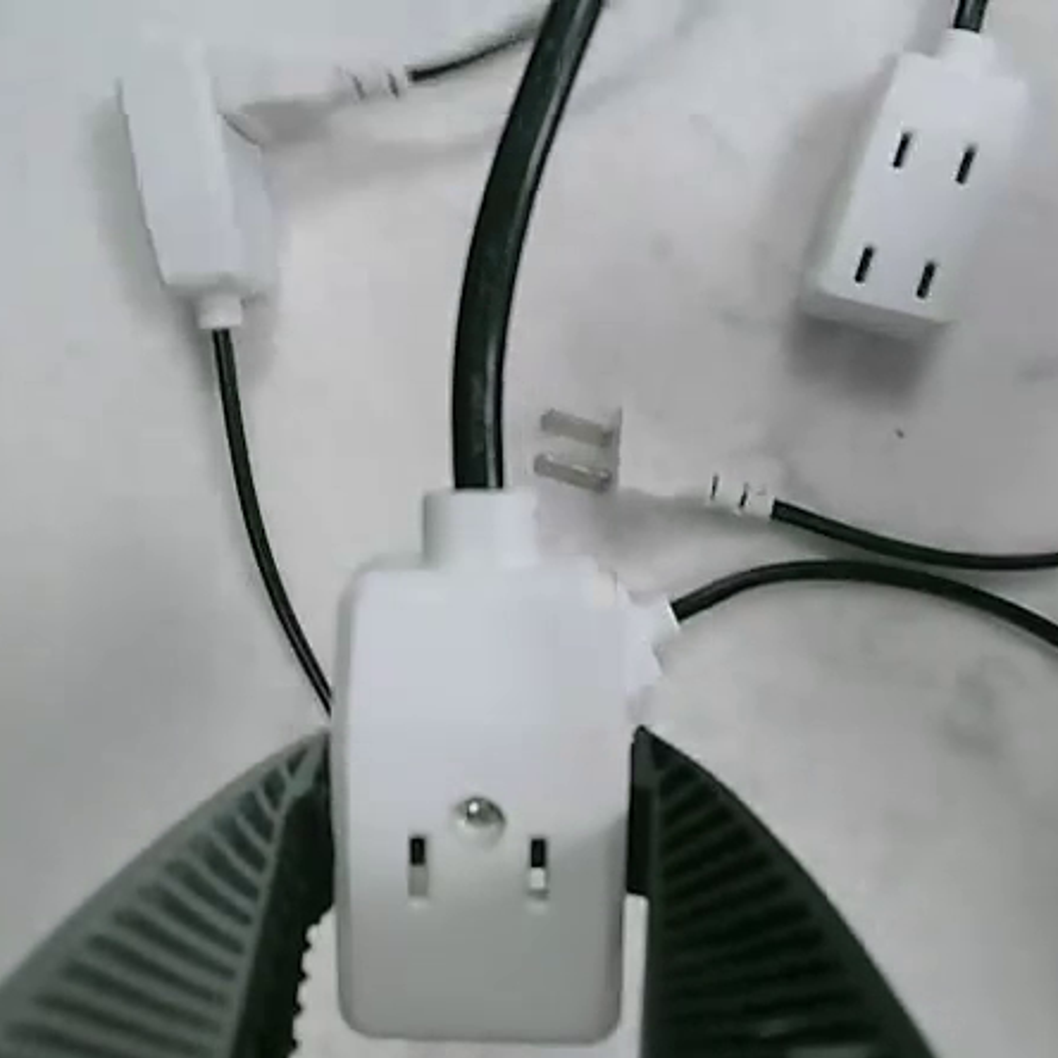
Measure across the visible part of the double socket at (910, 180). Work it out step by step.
Real span ≈ 2.7 cm
Edges: (854, 158), (989, 211)
Span in pixels = sqrt((989 - 854)^2 + (211 - 158)^2) = 145 px
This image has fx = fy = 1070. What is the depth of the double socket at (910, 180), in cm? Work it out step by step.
Distance from the camera = focal length * real span / span in pixels = 1070 * 2.7 / 145 = 19.9 cm
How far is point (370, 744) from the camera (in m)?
0.113
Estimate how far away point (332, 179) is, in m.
0.242
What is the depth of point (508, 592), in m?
0.114
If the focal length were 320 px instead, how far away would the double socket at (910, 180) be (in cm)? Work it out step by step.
Distance from the camera = focal length * real span / span in pixels = 320 * 2.7 / 145 = 6.0 cm
